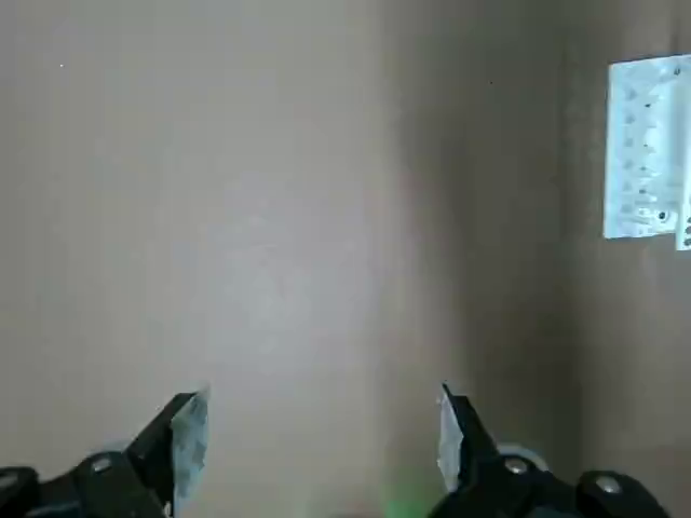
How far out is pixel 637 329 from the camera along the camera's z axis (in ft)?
1.963

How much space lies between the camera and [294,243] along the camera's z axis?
578 millimetres

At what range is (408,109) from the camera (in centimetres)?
53.6

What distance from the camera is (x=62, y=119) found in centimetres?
54.5

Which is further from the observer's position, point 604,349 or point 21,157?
point 604,349

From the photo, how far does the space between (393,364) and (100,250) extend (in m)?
0.448

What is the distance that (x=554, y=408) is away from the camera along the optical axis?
2.064 ft

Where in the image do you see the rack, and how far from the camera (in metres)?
(646, 147), 0.525 metres

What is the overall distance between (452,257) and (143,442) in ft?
1.688

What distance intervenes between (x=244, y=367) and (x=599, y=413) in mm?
541

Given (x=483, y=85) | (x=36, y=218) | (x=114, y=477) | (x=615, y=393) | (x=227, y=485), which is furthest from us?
(x=227, y=485)

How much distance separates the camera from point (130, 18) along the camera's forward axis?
0.517 m

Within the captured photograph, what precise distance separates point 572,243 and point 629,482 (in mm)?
549

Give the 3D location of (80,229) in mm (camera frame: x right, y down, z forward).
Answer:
(-372, -50, 578)

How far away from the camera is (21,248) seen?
0.585 metres

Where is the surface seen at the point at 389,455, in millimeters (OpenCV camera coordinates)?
(65, 300, 654)

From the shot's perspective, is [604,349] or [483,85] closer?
[483,85]

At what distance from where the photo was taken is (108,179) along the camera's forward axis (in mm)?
562
